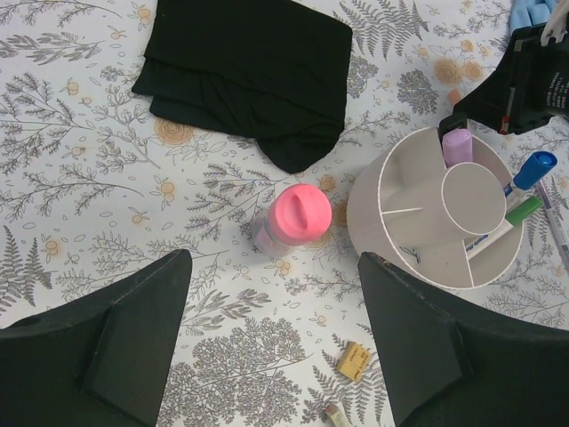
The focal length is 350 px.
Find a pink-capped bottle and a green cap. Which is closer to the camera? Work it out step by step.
Pink-capped bottle: pixel (297, 218), depth ≈ 24.3 cm
Green cap: pixel (530, 205), depth ≈ 30.7 cm
Depths: 24.3 < 30.7
Closer: pink-capped bottle
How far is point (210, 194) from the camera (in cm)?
35.9
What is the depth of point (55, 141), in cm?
33.7
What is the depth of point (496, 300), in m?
0.405
